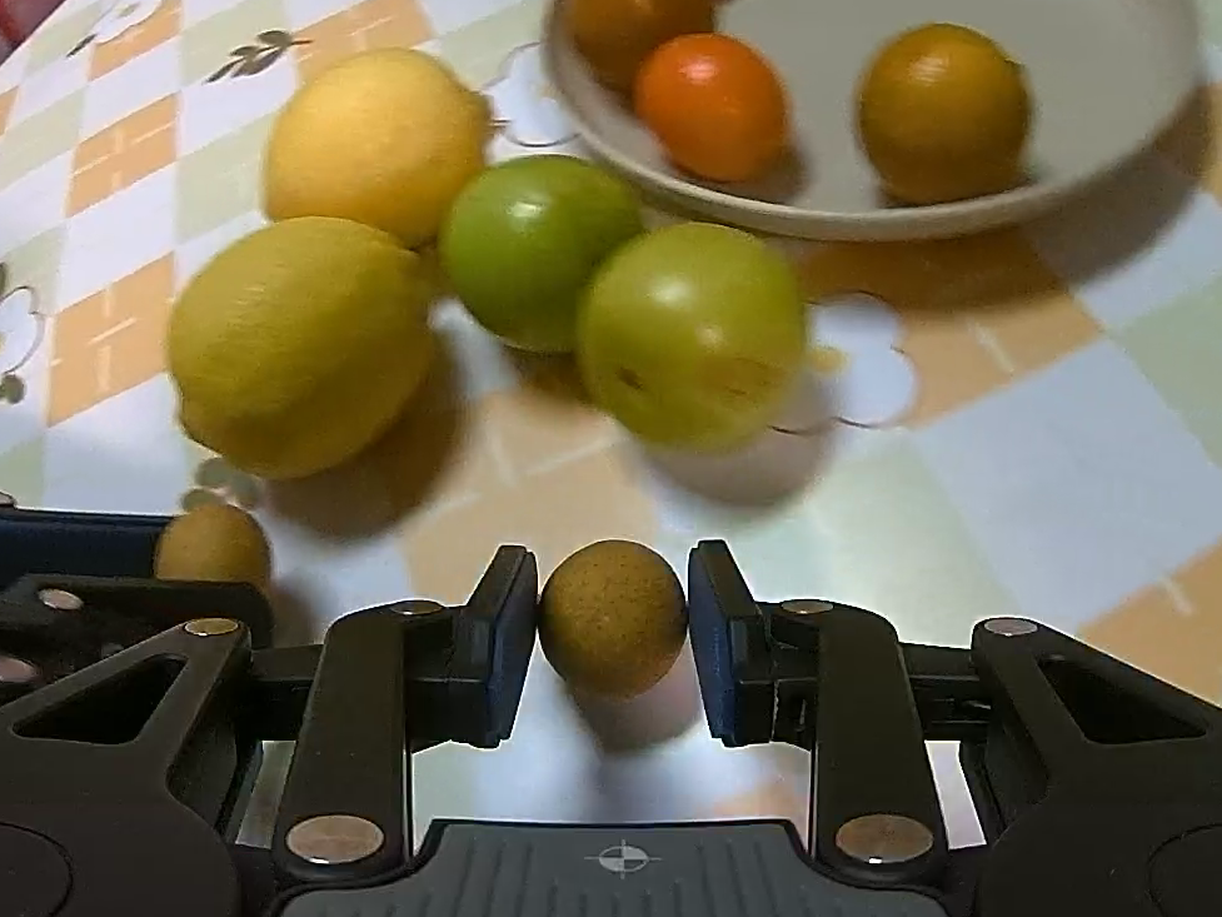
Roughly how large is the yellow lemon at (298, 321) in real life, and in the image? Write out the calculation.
Physical size ≈ 5.6 cm
Edges: (293, 219), (306, 473)
Size in the image = sqrt((306 - 293)^2 + (473 - 219)^2) = 254 px
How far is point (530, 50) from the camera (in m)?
0.31
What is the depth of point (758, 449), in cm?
20.0
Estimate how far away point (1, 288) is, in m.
0.31
